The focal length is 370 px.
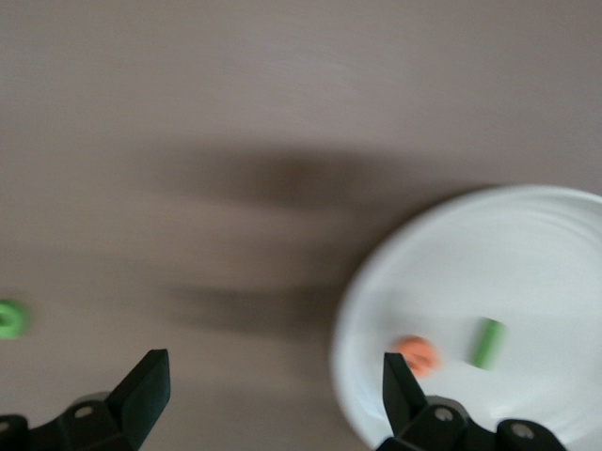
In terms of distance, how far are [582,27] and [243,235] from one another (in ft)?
0.682

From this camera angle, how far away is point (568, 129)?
0.193 meters

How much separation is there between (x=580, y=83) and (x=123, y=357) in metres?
0.320

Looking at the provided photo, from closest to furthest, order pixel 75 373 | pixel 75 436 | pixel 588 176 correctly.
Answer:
1. pixel 75 436
2. pixel 588 176
3. pixel 75 373

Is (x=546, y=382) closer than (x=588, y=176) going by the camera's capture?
No

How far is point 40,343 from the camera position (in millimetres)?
251

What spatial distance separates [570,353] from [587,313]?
2.8 cm

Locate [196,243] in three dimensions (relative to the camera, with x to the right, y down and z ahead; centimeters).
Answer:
(-6.6, 1.0, 22.3)

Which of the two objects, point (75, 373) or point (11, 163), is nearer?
point (11, 163)

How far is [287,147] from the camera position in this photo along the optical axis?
0.204 meters

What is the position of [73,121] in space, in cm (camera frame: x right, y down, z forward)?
(-13.2, -6.1, 20.8)

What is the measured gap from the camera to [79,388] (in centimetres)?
25.9

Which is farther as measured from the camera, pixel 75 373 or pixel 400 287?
pixel 75 373

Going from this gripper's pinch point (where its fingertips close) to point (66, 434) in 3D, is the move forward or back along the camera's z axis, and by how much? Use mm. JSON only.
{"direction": "back", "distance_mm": 68}

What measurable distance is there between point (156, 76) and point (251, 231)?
0.331ft

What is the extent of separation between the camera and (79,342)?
0.815 ft

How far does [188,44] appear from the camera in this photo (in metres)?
0.193

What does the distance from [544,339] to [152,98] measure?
27.4cm

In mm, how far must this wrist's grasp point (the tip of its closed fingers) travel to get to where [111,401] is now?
71

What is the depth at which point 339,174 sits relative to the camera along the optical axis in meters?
0.206

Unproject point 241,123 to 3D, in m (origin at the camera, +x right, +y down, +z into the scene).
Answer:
(-0.035, -0.058, 0.203)

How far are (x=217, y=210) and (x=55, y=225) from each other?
106 millimetres

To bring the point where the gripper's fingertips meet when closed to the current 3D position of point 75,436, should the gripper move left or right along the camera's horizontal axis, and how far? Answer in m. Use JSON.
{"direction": "left", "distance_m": 0.049}

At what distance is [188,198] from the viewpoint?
216mm

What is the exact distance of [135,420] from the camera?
0.120 meters

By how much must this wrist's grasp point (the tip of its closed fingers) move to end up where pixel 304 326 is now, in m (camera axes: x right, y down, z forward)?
(0.011, 0.004, 0.070)

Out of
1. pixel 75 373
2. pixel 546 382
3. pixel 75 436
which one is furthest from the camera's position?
pixel 75 373
